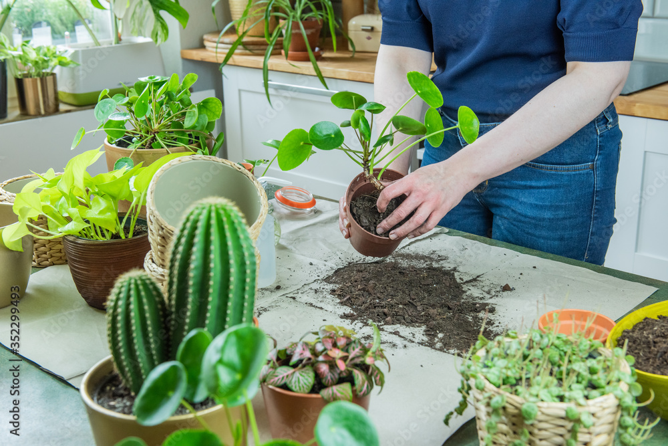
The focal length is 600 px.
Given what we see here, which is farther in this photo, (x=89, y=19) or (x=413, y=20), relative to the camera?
(x=89, y=19)

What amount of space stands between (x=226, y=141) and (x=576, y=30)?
2.10 metres

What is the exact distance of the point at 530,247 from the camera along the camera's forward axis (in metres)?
1.29

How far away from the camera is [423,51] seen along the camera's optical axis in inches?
54.0

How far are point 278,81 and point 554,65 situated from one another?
151 cm

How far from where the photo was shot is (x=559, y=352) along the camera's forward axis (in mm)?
567

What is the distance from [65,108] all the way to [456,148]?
1739 millimetres

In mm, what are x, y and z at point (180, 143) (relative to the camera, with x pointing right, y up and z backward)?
(-279, 145, -1085)

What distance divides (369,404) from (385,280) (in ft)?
1.10

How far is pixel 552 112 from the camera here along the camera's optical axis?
3.43ft

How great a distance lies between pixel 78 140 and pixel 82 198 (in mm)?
192

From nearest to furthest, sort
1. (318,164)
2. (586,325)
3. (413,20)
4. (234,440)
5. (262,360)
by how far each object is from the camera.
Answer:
1. (262,360)
2. (234,440)
3. (586,325)
4. (413,20)
5. (318,164)

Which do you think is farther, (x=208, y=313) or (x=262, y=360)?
(x=208, y=313)

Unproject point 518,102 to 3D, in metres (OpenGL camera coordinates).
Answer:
(0.39, 0.25, -1.25)

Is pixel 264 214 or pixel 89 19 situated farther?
pixel 89 19

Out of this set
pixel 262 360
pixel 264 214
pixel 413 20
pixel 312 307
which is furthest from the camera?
pixel 413 20

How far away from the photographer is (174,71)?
2.89 meters

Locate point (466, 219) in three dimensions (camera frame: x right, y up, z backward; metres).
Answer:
(0.31, 0.01, -1.37)

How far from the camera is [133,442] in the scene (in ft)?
1.32

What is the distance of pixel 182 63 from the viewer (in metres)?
2.85

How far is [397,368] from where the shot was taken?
772 millimetres

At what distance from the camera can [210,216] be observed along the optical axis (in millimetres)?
491

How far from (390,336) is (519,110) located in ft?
1.63
